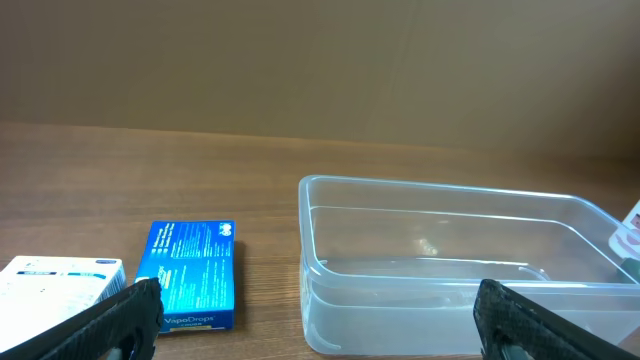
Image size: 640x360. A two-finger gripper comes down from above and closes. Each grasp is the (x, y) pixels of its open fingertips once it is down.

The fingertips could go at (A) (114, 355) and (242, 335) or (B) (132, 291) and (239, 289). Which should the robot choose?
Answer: B

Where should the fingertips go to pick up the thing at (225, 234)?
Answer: [[135, 280], [240, 275]]

